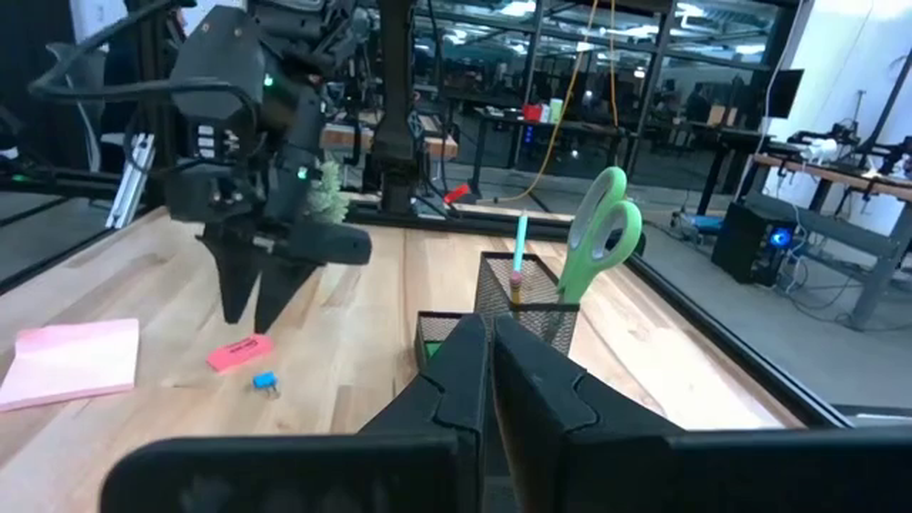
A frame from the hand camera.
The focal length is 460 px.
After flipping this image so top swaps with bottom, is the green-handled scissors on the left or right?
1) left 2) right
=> 2
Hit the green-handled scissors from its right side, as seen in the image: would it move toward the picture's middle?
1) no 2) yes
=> 2
